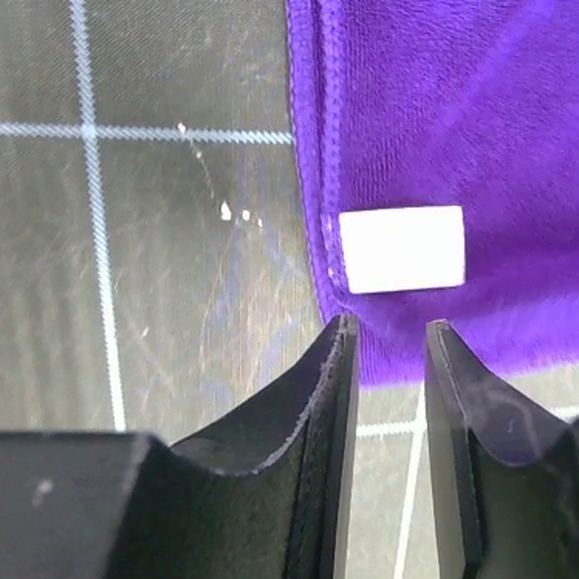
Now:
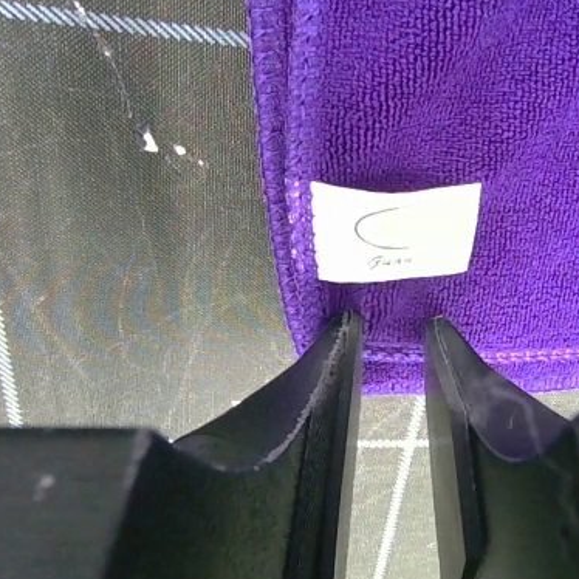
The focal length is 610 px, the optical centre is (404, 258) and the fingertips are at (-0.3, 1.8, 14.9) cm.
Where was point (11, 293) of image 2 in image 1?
[124, 329]
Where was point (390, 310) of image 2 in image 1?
[403, 314]
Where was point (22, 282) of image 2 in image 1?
[132, 320]
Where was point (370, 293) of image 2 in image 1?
[387, 301]
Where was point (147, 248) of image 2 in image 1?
[222, 287]
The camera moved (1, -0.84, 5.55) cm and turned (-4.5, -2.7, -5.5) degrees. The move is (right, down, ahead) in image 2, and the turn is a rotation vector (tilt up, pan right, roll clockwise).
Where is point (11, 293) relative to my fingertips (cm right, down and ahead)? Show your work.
Same point in image 1: (124, 329)
Lens distortion: small
With the camera's turn undone = (124, 329) rotated by (4.5, 2.7, 5.5) degrees = (156, 255)
Disparity in x = 156 - 11 = 145 px
Pixels from centre = 156 - 404 = -248 px
Depth = (focal length × move right - pixels from centre × move ahead) / disparity = (610 × 1 - (-248) × 5.55) / 145 = (610 - (-1376.4)) / 145 = 1986.4 / 145 = 13.7 cm
Right of the camera = (x - centre x) × depth / focal length = (11 - 404) × 13.7 / 610 = -8.8 cm
Down from the camera = (y - centre y) × depth / focal length = (293 - 258) × 13.7 / 610 = 0.8 cm
From the fingertips = (right, down, depth) - fingertips = (-8.8, 0.8, 13.7) - (-0.3, 1.8, 14.9) = (-8.5, -1.0, -1.2) cm
Between the fingers? no
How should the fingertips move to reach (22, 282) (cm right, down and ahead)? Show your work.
Same point in image 1: (132, 320)
Lens distortion: small
With the camera's turn undone = (132, 320) rotated by (4.5, 2.7, 5.5) degrees = (164, 247)
Disparity in x = 164 - 22 = 142 px
Pixels from centre = 164 - 404 = -240 px
Depth = (focal length × move right - pixels from centre × move ahead) / disparity = (610 × 1 - (-240) × 5.55) / 142 = (610 - (-1332)) / 142 = 1942 / 142 = 13.7 cm
Right of the camera = (x - centre x) × depth / focal length = (22 - 404) × 13.7 / 610 = -8.6 cm
Down from the camera = (y - centre y) × depth / focal length = (282 - 258) × 13.7 / 610 = 0.5 cm
From the fingertips = (right, down, depth) - fingertips = (-8.6, 0.5, 13.7) - (-0.3, 1.8, 14.9) = (-8.3, -1.3, -1.2) cm
Between the fingers? no
